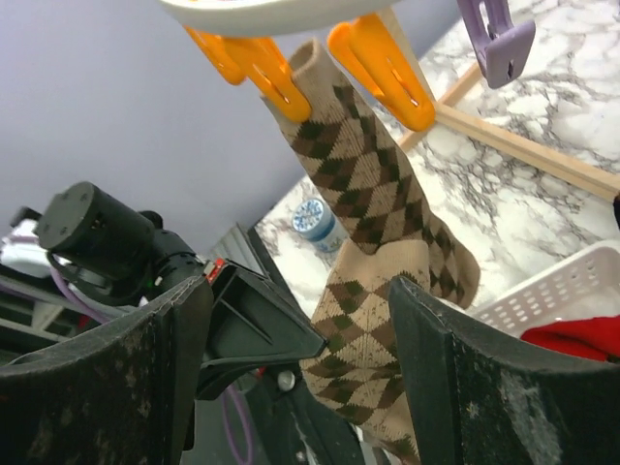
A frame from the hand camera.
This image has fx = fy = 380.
Operator: What is the distance between the camera and the sock at (361, 183) (inches)? No need to be exact.
Robot: 9
Operator: Should the end effector go left or right so it's aligned with the sock at (361, 183)?
Robot: right
